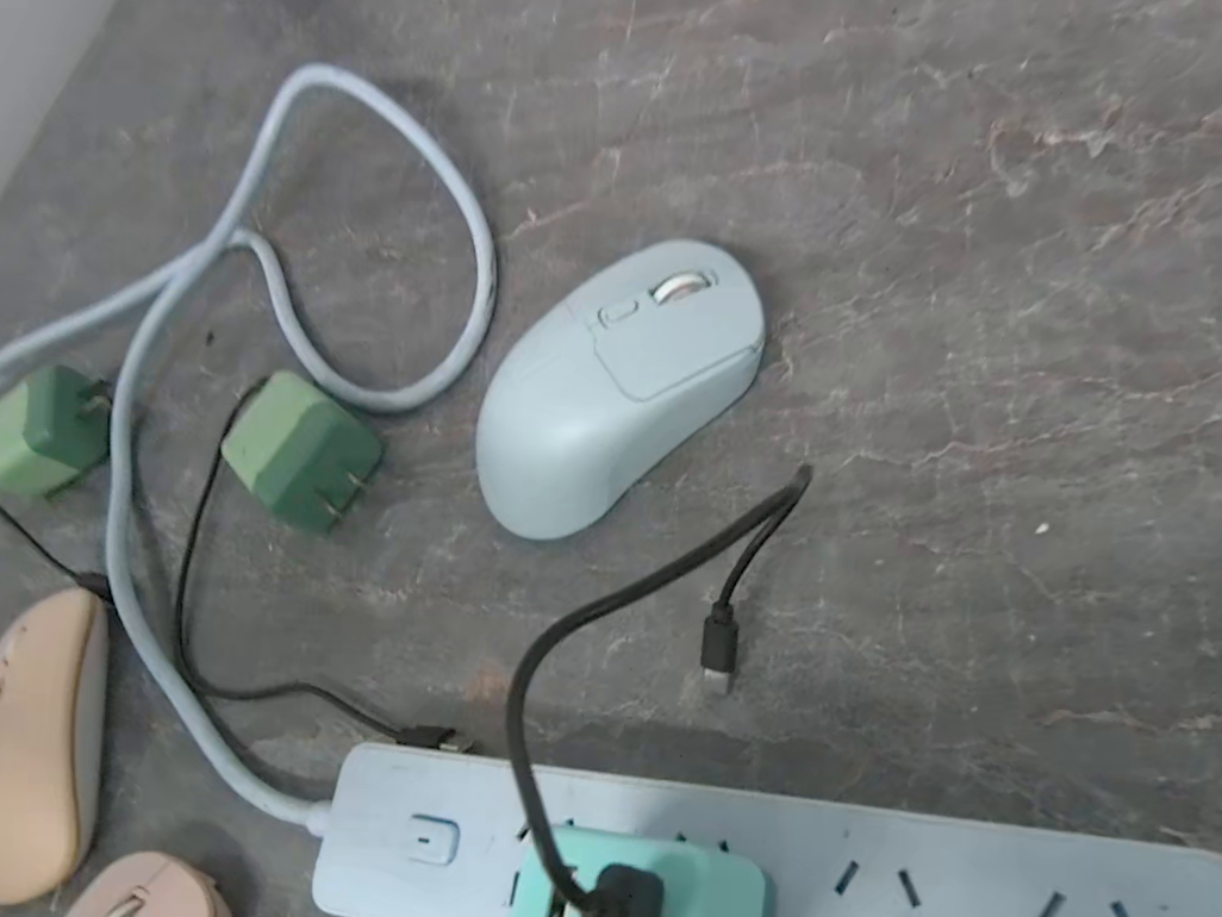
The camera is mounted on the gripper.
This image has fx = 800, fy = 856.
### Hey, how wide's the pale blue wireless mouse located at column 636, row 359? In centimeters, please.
5.4 centimeters

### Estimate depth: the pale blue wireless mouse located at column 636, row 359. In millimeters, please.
239 millimeters

